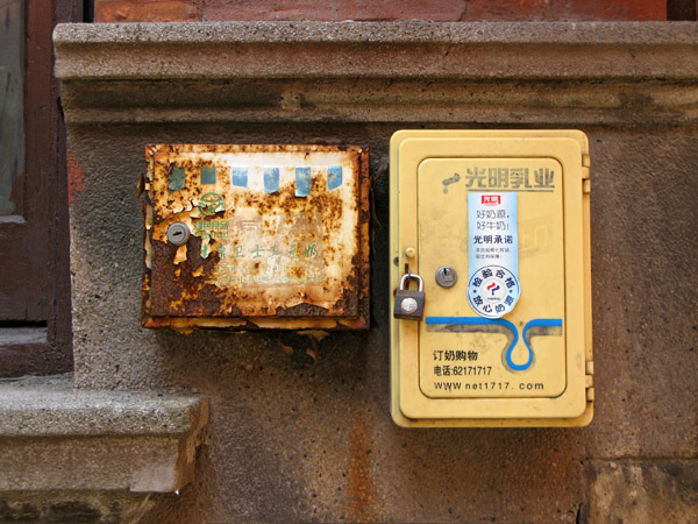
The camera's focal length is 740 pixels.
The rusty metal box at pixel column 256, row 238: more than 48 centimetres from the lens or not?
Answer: Yes
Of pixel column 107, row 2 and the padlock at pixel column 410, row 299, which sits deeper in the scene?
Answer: pixel column 107, row 2
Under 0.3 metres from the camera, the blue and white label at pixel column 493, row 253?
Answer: No
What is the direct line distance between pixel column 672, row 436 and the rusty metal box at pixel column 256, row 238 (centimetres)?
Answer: 53.1
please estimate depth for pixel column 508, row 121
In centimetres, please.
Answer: 86.0
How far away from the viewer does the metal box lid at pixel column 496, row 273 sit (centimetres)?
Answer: 75.2
